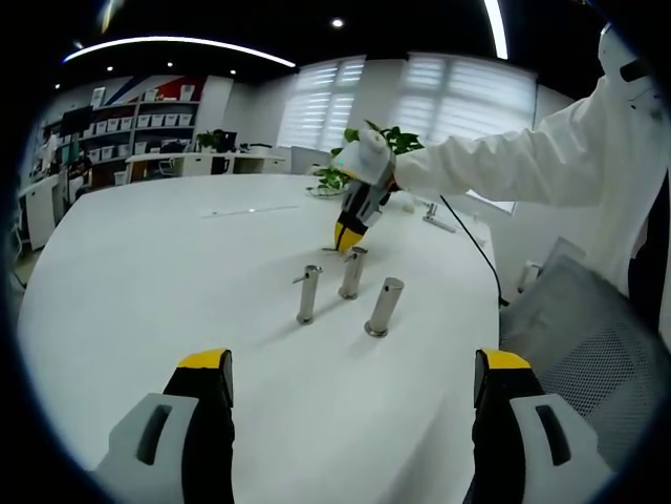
Question: Which is closer to the camera if you compare pixel (209,142) and the leafy green plant @ (404,139)?
Answer: leafy green plant @ (404,139)

Question: What's the difference between how far pixel (198,113) is and how far pixel (233,280) is from the camera in inches?
Answer: 117

Question: how far away is pixel (269,236) from the camera in this shot
In inches, please.
Answer: 15

